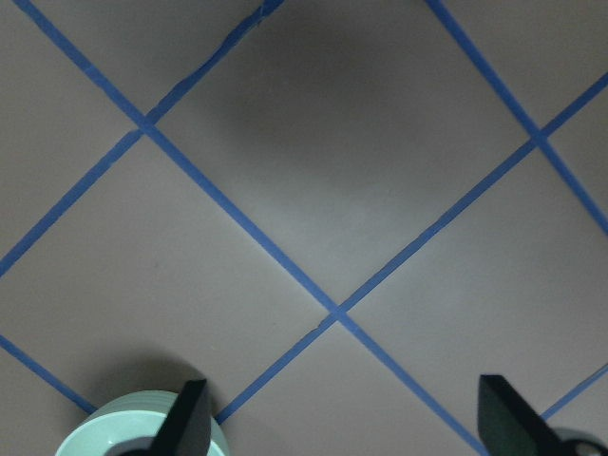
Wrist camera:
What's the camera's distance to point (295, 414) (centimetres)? About 45.3 centimetres.
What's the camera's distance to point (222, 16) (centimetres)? About 34.7 centimetres.
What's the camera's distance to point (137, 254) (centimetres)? About 39.1 centimetres.
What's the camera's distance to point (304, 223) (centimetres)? About 40.0 centimetres.
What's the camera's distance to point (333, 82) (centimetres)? About 36.8 centimetres.
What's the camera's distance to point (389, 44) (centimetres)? About 36.2 centimetres.
